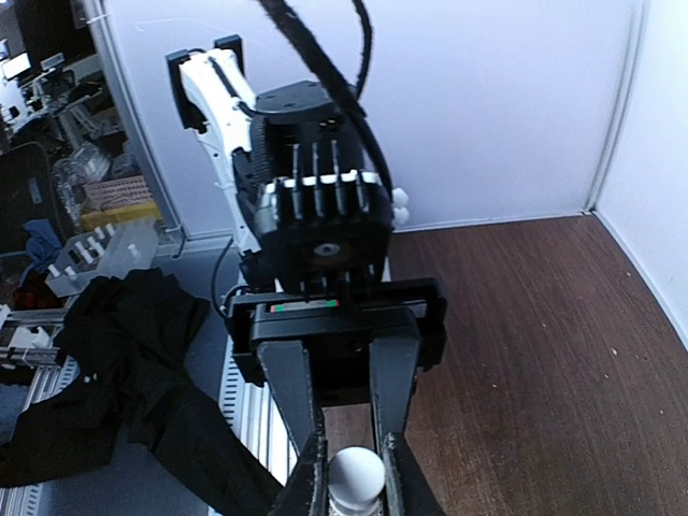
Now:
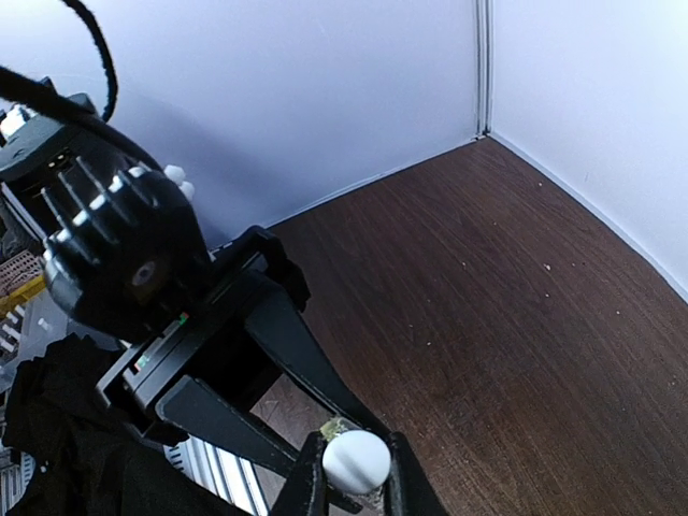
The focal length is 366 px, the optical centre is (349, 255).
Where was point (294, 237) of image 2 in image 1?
[399, 250]
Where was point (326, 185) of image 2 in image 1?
[439, 213]
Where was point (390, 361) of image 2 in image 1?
[456, 390]
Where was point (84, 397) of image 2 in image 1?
[156, 329]
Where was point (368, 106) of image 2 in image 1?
[499, 154]
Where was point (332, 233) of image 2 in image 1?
[435, 260]
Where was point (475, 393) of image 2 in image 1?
[520, 442]
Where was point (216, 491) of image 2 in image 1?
[257, 456]
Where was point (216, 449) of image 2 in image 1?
[271, 418]
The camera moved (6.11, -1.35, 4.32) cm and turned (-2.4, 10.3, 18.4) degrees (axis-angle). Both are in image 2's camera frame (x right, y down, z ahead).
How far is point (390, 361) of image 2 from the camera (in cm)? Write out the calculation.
Match in image 1: (456, 390)
Lens distortion: too large to triangulate
Depth ≈ 48.3 cm
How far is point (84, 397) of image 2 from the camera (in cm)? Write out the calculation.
Match in image 1: (156, 329)
Lens distortion: too large to triangulate
Depth ≈ 45.5 cm
